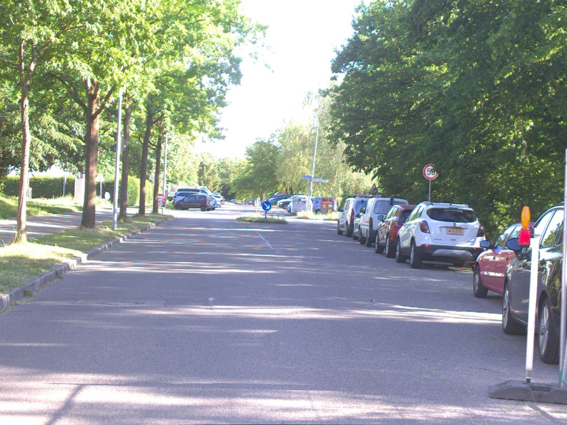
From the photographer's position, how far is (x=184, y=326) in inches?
559

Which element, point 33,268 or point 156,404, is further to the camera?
point 33,268

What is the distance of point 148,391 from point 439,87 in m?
35.6

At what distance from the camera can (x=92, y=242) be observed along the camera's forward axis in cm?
3216

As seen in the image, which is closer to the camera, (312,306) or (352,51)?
(312,306)

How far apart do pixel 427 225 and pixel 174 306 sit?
14.1 m

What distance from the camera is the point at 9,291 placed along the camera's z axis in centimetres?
1680

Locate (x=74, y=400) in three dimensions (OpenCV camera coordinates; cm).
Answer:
(-157, 141, 912)

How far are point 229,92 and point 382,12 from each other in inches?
537

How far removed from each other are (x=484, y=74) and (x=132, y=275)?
37.8ft

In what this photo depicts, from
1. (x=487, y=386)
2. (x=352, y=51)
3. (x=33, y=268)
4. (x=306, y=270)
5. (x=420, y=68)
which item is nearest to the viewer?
(x=487, y=386)

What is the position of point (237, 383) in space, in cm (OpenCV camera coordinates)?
(-38, 141, 1011)

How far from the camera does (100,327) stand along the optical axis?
14.0 metres

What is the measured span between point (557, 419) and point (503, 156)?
88.5ft

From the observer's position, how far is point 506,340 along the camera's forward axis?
1423 cm

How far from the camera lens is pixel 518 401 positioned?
31.2 ft

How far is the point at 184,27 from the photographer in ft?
116

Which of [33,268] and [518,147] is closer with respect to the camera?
[33,268]

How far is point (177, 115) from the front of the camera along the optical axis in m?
65.3

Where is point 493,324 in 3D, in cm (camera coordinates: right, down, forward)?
(279, 147, 1615)

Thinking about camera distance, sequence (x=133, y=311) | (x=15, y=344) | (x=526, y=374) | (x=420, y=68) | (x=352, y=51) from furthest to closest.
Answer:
(x=352, y=51) → (x=420, y=68) → (x=133, y=311) → (x=15, y=344) → (x=526, y=374)

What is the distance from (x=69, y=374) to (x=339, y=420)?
2.92 meters

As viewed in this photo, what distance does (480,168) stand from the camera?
39.5 m
